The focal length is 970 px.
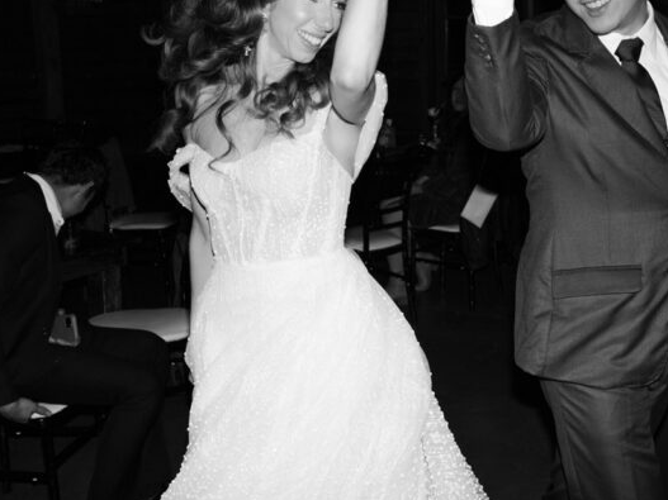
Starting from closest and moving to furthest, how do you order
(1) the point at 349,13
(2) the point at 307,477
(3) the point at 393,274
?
(1) the point at 349,13 < (2) the point at 307,477 < (3) the point at 393,274

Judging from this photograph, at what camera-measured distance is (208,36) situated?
2290mm

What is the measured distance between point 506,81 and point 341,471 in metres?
0.86

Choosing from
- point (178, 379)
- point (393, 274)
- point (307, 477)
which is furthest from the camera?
point (393, 274)

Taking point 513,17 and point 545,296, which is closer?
point 513,17

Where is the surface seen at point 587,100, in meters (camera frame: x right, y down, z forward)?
(0.53, -0.31, 1.98)

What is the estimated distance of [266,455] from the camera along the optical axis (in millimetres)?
2024

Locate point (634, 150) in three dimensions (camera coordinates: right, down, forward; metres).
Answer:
(0.63, -0.21, 1.98)

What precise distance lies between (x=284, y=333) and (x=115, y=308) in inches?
122

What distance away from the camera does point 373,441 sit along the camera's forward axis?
205 cm

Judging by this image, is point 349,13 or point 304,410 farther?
point 304,410

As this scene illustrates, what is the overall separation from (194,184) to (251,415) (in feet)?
1.74

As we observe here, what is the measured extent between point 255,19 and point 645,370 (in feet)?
3.79

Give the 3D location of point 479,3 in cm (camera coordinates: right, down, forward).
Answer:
(26, -44, 169)

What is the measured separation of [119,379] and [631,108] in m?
2.04

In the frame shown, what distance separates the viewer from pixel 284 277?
2.09m

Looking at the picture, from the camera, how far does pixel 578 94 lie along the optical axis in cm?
198

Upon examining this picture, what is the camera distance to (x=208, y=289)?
7.35ft

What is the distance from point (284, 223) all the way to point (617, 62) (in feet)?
2.58

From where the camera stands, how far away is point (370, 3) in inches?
65.7

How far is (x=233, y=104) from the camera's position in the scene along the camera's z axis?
85.8 inches

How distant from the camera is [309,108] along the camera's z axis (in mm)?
2054

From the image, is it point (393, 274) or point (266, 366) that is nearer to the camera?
point (266, 366)
